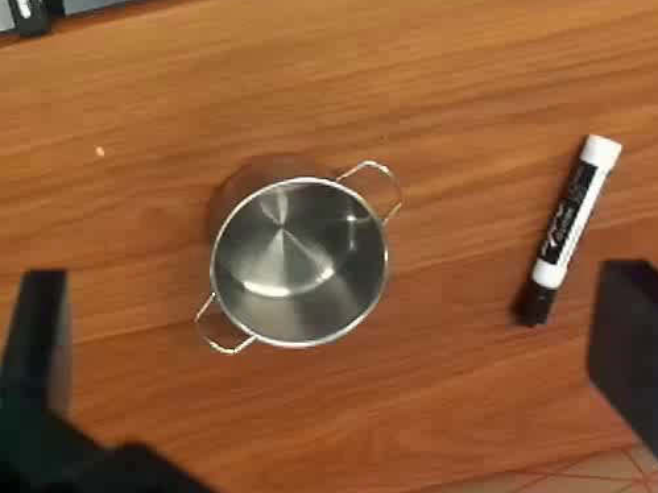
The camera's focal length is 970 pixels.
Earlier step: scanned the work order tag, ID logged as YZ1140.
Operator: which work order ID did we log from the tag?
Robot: The logged work order ID is YZ1140.
Operator: What distance is the marker at 570,227 from the camera at, in cm?
Robot: I'd say 61.4 centimetres.
Operator: Please give distance of the bowl at 299,260 from the spot at 114,349. Give it in cm.
Robot: approx 12.8 centimetres
Operator: Need depth of the spot at 127,187 from the camera. Give it in cm.
Robot: The depth is 56.5 centimetres.
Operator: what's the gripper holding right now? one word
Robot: Nothing
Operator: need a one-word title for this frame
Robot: Tabletop
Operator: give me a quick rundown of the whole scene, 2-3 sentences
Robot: A small shiny metal pot with two wire handles sits empty on a wood-grain surface, seen from above. A black and white marker lies to its right. Dark gripper fingers show at the left and right edges, with part of a dark grey object at the top left.
Operator: How far off is the bowl at 299,260 from whoever took this picture, in cm?
Robot: 58.5 centimetres.
